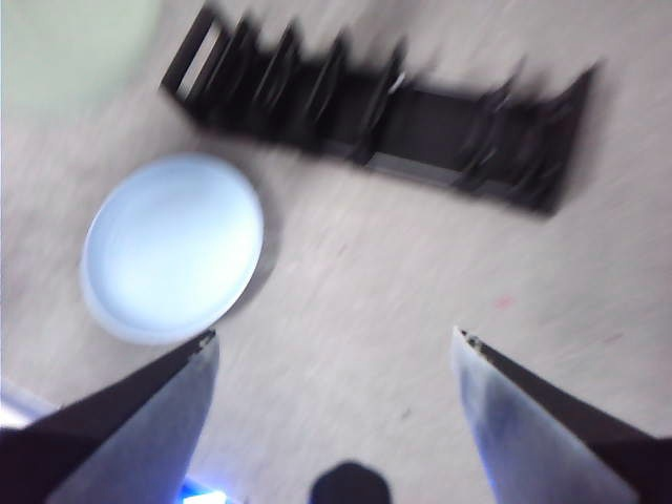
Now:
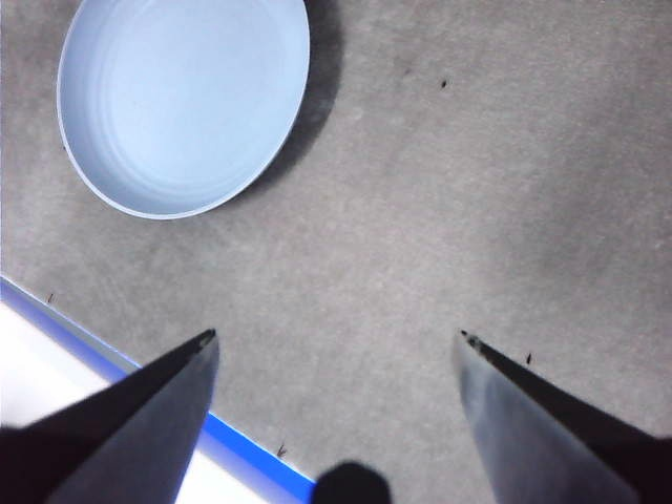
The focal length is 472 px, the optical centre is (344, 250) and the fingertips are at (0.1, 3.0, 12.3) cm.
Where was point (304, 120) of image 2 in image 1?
[258, 271]
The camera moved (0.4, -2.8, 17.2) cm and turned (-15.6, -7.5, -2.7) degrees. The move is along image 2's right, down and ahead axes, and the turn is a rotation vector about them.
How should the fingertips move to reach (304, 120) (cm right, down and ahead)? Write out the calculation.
Match in image 1: (258, 271)
Lens distortion: small
Corrected for the turn = (258, 271) rotated by (15.6, 7.5, 2.7) degrees = (322, 138)
Shift in x = 322 − 304 = 18 px
Pixels from centre = 322 − 344 = -22 px
Depth = (focal length × move right − pixels from centre × move ahead) / shift = (472 × 0.4 − (-22) × 17.2) / 18 = (188.8 − (-378.4)) / 18 = 567.2 / 18 = 31.5 cm
Right of the camera = (x − centre x) × depth / focal length = (304 − 344) × 31.5 / 472 = -2.7 cm
Down from the camera = (y − centre y) × depth / focal length = (120 − 250) × 31.5 / 472 = -8.7 cm
Offset = (right, down, depth) − fingertips = (-2.7, -8.7, 31.5) − (0.1, 3.0, 12.3) = (-2.8, -11.7, 19.2) cm
Between the fingers? no
